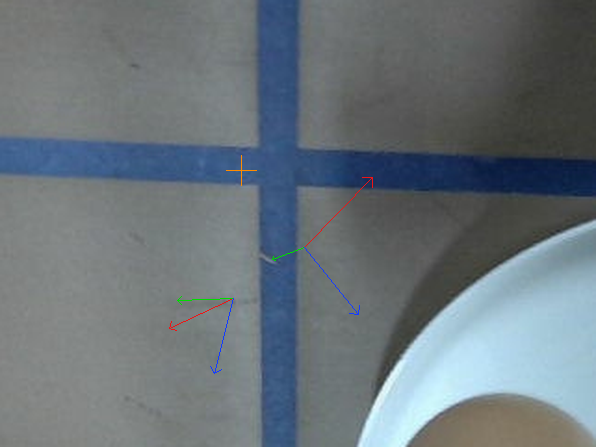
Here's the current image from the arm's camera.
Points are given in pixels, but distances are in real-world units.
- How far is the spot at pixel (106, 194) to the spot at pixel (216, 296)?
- 3.8 centimeters.
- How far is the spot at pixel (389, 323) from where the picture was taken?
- 22.8 centimeters.
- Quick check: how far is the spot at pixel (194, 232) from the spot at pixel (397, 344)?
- 6.1 centimeters.
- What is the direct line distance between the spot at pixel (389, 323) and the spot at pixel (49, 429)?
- 10.3 centimeters.
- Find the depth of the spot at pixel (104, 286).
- 23.7 centimeters.
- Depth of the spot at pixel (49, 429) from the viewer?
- 25.5 centimeters.
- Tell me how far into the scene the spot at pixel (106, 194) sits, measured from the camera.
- 22.7 centimeters.
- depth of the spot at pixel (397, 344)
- 23.0 centimeters.
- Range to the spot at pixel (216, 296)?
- 23.3 centimeters.
